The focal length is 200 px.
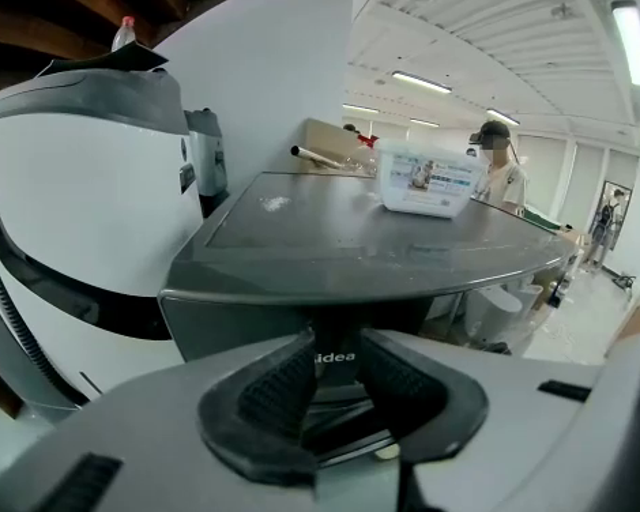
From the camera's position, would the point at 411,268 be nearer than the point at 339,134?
Yes

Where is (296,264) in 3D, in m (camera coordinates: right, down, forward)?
(-0.017, 0.006, 0.147)

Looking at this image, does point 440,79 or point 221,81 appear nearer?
point 221,81

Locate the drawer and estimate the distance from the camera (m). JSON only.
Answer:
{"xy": [334, 352], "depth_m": 0.141}

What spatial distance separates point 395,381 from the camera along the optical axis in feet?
0.26

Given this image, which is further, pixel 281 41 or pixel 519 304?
pixel 281 41

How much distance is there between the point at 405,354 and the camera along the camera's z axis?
0.08 m

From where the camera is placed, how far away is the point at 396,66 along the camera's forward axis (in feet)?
8.09

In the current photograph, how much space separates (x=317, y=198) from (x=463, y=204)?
9.07 inches

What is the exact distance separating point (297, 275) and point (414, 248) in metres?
0.11

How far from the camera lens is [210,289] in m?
0.12

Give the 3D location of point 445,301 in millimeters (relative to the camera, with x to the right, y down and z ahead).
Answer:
(89, 35, 131)

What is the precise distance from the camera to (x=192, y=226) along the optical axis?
0.44m

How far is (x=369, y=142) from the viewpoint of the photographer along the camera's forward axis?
0.82 meters

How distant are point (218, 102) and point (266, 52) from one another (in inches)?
18.38

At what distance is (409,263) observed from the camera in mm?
155

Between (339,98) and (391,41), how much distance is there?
6.635 ft

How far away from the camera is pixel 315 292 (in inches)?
4.81
